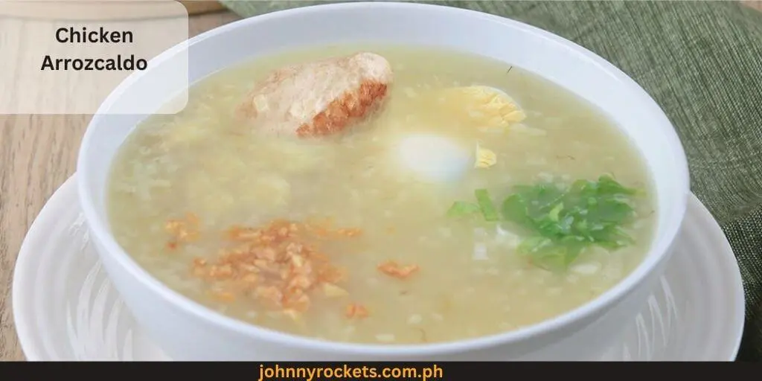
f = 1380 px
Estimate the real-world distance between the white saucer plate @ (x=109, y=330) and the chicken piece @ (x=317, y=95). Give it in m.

0.095 m

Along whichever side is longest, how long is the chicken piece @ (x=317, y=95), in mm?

48 mm

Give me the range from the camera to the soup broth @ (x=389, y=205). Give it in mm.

389 mm

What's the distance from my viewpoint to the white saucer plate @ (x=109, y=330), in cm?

38.0 cm

